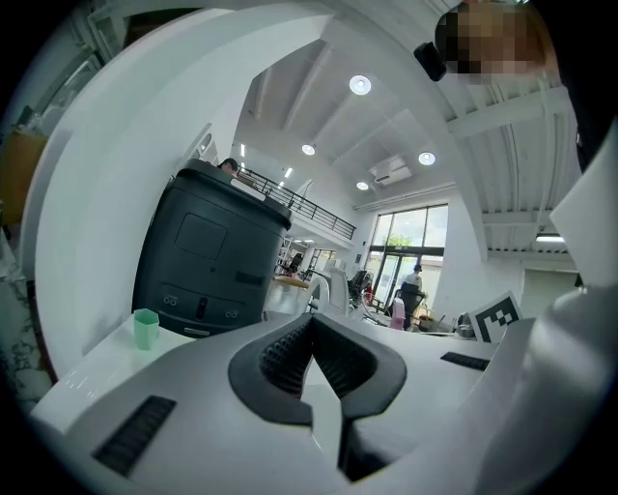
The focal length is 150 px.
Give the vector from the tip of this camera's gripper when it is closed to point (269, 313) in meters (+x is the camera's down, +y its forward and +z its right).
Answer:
(0.435, 0.852, -0.295)

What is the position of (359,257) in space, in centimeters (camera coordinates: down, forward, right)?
(55.7, 634.5, 223.0)

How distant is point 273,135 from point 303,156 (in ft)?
4.828

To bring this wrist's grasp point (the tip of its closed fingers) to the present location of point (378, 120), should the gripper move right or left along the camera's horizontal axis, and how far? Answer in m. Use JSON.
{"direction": "right", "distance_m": 2.042}

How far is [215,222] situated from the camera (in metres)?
0.451

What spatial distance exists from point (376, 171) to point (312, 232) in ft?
11.807

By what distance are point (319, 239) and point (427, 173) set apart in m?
5.181

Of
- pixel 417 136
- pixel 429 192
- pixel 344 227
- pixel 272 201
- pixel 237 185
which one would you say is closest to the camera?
pixel 237 185

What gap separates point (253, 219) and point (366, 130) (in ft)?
17.484

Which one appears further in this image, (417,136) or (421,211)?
(421,211)

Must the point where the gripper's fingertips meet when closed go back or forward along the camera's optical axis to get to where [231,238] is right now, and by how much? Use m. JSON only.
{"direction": "forward", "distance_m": 0.379}

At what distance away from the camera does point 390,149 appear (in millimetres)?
4077

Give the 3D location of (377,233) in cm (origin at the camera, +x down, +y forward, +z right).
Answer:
(-54.3, 631.5, 306.7)

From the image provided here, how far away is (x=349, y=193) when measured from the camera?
667.9 centimetres

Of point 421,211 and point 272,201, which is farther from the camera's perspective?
point 421,211

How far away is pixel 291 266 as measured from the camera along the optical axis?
5470mm

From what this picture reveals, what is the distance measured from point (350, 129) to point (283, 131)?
2644 mm

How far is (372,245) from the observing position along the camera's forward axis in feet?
20.754

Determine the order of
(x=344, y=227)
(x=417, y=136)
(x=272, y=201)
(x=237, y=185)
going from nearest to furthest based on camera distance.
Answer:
(x=237, y=185) < (x=272, y=201) < (x=417, y=136) < (x=344, y=227)

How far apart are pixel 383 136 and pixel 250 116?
4.974 meters

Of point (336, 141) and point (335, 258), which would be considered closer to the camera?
point (336, 141)

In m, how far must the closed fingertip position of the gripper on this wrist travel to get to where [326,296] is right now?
0.133

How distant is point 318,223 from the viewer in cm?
634.9

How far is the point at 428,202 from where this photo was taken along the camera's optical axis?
4168 millimetres

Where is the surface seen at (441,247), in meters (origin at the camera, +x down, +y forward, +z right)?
(0.085, 3.669, 4.147)

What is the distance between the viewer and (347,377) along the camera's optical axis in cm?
6.7

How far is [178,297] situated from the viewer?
38.8 centimetres
